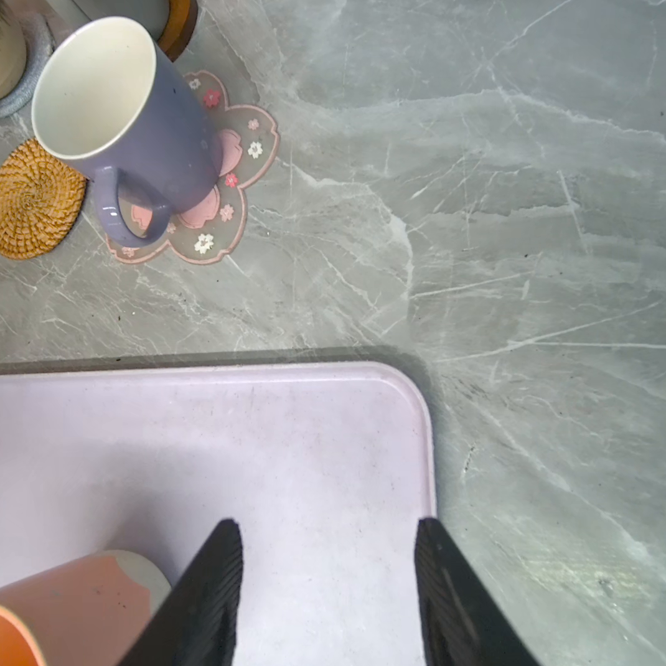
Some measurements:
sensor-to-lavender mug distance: 27 centimeters
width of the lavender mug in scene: 8 centimeters
